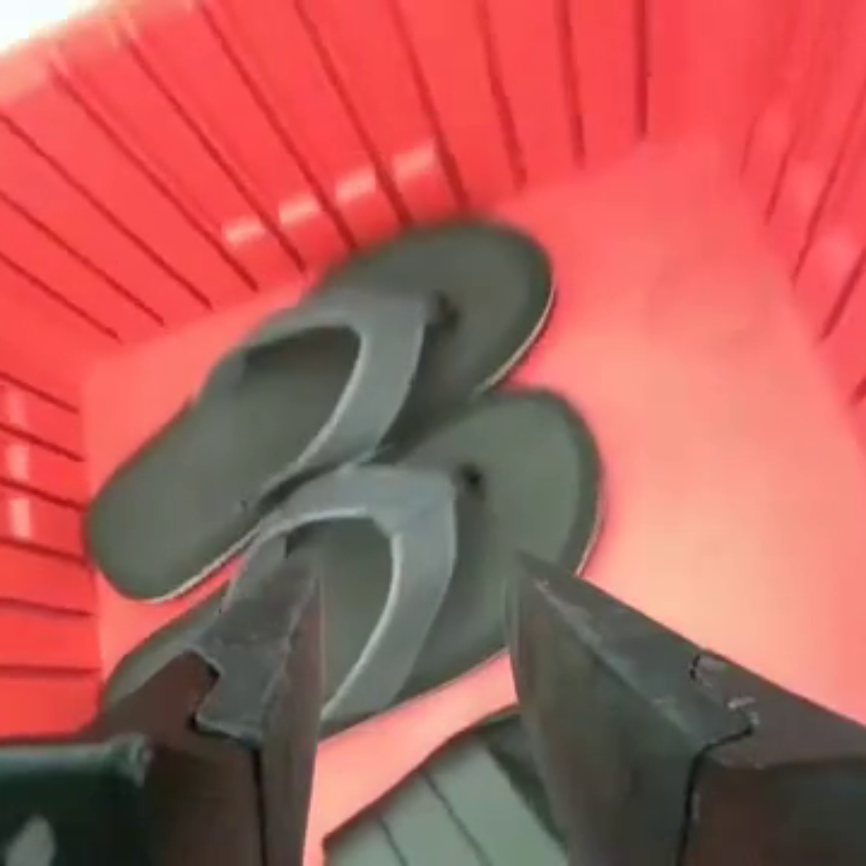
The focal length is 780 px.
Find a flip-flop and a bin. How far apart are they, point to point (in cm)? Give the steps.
Flip-flop: at (414, 325), depth ≈ 36.1 cm
Bin: at (799, 171), depth ≈ 30.7 cm
Difference across the image ≈ 15.8 cm
Depth difference = 36.1 − 30.7 = 5.4 cm
Straight-line distance = √(difference across the image² + depth difference²) = √(15.8² + 5.4²) = 16.7 cm
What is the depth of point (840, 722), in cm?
6.1
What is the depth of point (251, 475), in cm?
39.7
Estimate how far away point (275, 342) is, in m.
0.394
